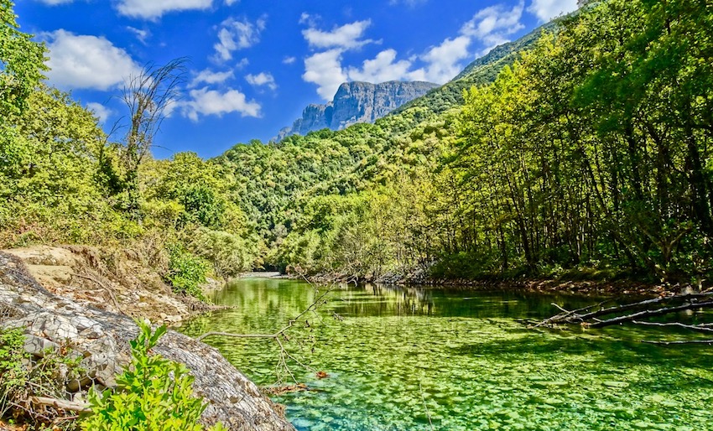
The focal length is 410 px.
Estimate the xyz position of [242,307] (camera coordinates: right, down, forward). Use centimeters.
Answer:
(-589, 476, 2138)

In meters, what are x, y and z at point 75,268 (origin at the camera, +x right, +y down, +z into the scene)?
(-8.01, 1.52, 11.78)

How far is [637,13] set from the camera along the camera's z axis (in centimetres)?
1652

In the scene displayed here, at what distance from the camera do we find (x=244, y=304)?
2294 centimetres

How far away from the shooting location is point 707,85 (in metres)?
11.2

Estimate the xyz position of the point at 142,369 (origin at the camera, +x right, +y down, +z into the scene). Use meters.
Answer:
(-1.13, 0.81, 2.18)

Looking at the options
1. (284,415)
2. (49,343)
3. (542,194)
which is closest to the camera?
(49,343)

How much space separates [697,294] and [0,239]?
15.8 meters

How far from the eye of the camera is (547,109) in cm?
2216

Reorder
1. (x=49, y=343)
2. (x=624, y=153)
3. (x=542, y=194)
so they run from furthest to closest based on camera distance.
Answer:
1. (x=542, y=194)
2. (x=624, y=153)
3. (x=49, y=343)

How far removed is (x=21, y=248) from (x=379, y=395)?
36.6ft

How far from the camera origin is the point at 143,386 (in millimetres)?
2135

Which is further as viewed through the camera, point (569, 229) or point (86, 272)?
point (569, 229)

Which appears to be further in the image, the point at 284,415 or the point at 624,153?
the point at 624,153

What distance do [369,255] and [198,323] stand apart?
38.5 metres

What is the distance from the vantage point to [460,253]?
3603 cm

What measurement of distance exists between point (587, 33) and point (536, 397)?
63.3 ft

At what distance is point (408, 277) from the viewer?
4444 centimetres

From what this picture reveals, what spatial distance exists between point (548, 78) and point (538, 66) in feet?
3.59

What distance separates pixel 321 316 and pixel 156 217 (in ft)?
57.4

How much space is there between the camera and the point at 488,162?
98.3 ft

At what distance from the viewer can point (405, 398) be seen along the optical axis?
21.5 ft
